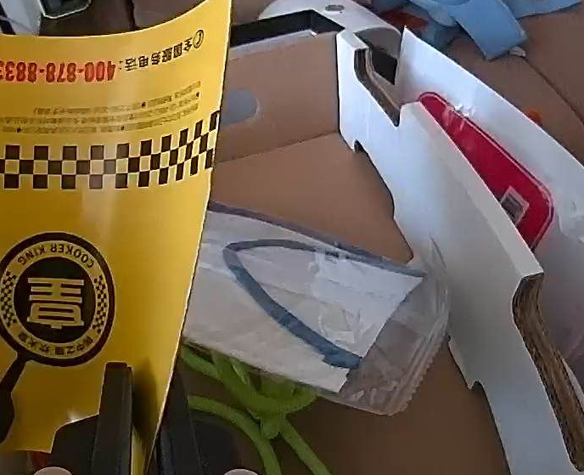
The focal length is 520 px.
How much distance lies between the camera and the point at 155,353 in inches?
4.34

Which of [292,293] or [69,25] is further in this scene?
[69,25]

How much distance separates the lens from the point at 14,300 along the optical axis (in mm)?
124

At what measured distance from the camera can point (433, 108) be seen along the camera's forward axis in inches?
9.86

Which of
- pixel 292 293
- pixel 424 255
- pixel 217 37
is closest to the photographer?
pixel 217 37

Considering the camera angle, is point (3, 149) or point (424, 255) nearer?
point (3, 149)

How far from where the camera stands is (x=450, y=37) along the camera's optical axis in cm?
74.1

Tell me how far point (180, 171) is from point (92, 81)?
0.038 meters

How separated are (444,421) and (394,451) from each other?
0.021 meters

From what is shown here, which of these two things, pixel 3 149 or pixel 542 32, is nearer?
pixel 3 149

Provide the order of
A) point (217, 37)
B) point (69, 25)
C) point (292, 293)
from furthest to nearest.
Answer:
point (69, 25) → point (292, 293) → point (217, 37)

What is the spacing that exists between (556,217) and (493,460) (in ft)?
0.325

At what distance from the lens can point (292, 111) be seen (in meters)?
0.280

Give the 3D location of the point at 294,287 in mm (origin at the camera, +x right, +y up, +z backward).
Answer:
(1, -15, -161)

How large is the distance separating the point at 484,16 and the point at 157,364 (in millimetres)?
728

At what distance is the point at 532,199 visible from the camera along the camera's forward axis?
0.210 m

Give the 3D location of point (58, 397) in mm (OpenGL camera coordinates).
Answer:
(-63, -45, -130)

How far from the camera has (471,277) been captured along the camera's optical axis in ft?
0.542

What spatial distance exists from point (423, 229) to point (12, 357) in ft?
0.502

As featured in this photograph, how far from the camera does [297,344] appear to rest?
140 mm

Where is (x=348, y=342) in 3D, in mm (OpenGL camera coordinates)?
(16, -28, -142)

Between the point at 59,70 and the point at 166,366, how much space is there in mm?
80

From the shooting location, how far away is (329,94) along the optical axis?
0.277m
